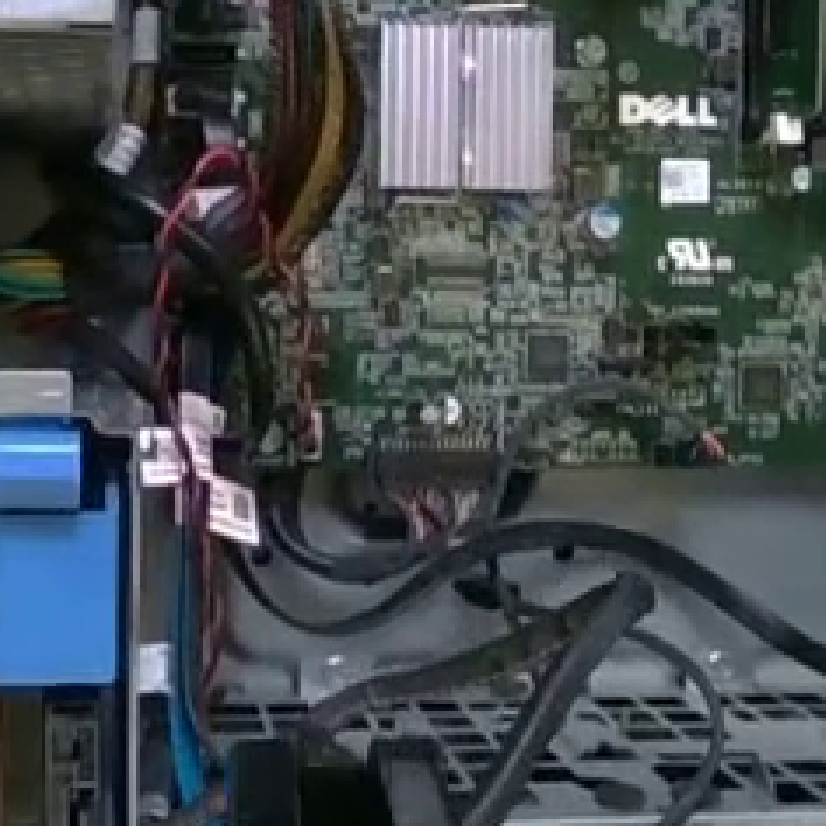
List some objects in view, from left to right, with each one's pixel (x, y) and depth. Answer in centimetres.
black cable: [85, 334]; 28.7 cm
black cable: [204, 260]; 27.1 cm
black cable: [281, 498]; 35.6 cm
silver heatsink: [463, 99]; 34.4 cm

